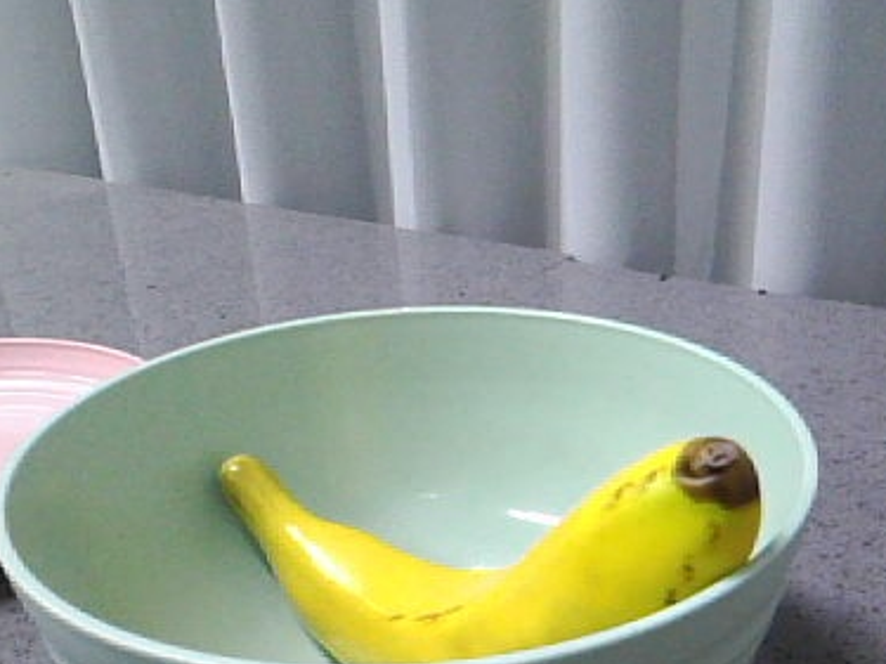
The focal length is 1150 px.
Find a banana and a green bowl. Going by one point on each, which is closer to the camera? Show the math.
Banana: at (672, 525), depth ≈ 22.7 cm
Green bowl: at (447, 431), depth ≈ 37.5 cm
Comparison: 22.7 < 37.5
Closer to the camera: banana
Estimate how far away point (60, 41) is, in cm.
86.4
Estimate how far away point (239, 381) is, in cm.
35.0
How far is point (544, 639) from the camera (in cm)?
25.6
